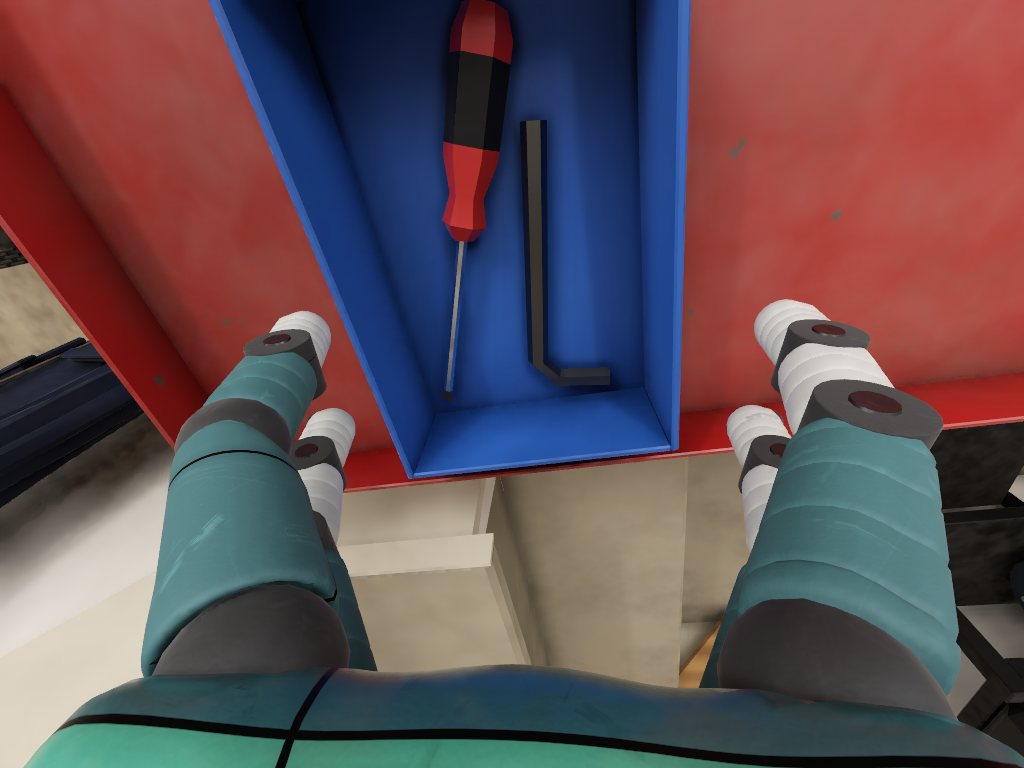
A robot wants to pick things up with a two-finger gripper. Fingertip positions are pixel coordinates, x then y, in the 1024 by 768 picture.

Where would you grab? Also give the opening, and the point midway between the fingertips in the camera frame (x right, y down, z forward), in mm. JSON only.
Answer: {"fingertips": [[503, 291], [568, 269]], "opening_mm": 41, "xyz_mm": [14, -62, 245]}

